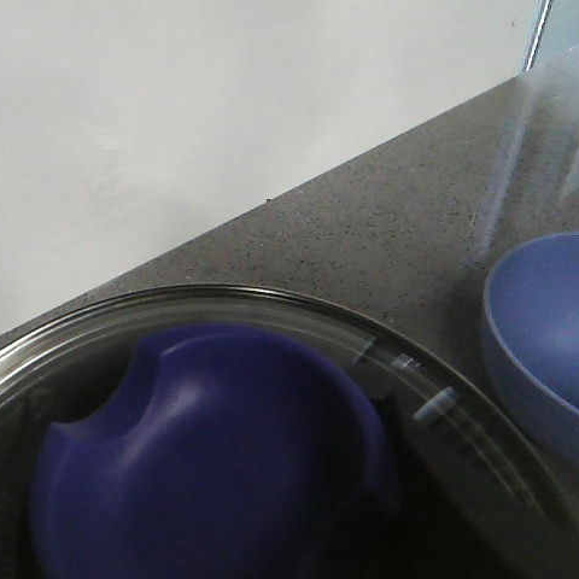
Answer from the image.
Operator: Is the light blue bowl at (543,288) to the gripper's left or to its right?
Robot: Right
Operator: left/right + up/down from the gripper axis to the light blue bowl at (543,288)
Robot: Right 18.9cm / down 5.9cm
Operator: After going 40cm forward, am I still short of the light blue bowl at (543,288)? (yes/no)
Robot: No
